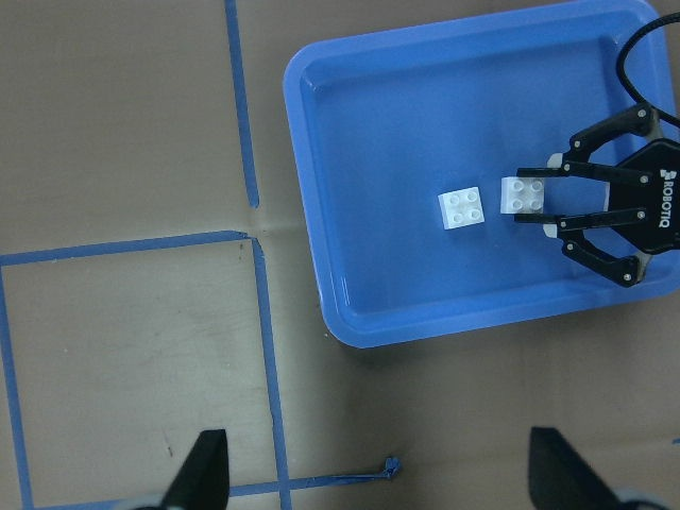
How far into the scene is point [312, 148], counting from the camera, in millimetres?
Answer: 434
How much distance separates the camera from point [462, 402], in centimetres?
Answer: 46.3
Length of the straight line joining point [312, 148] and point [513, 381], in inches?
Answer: 11.3
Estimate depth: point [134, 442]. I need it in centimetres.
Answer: 45.7
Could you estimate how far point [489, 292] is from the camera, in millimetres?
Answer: 458
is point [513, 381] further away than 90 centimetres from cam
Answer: no
